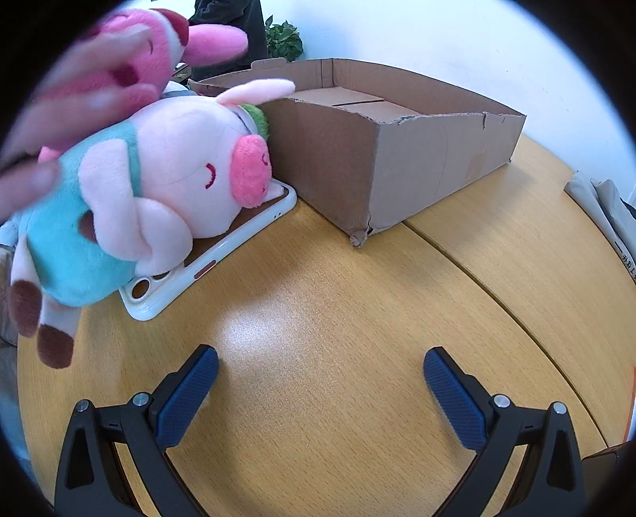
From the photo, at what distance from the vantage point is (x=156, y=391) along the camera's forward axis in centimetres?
6.9

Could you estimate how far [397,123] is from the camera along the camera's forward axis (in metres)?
0.096

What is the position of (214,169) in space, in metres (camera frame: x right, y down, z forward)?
(-0.057, -0.058, 0.118)

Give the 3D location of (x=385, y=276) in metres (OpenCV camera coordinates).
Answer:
(0.041, 0.001, 0.149)

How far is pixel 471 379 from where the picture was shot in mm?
77

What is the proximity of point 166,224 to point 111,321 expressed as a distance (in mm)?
96

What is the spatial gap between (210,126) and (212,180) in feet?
0.102

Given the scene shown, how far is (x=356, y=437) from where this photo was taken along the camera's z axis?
0.095m

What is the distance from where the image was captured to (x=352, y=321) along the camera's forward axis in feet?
0.431

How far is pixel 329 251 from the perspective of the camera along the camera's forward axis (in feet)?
0.528

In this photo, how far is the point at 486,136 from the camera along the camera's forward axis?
0.162m

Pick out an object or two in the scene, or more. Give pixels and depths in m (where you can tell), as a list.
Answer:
- white-rimmed brown tray (222, 254): 0.156 m
- yellow wood-grain table (338, 318): 0.133 m
- pale pink plush pig (187, 175): 0.106 m
- brown cardboard box (397, 159): 0.116 m
- brighter pink plush toy (159, 43)

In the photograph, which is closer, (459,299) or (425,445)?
(425,445)

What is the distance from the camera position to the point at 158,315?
0.434ft

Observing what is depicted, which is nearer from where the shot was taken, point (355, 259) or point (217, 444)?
point (217, 444)

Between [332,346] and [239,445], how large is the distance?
0.070 m

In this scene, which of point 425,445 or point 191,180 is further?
point 191,180

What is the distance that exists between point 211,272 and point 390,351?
121mm
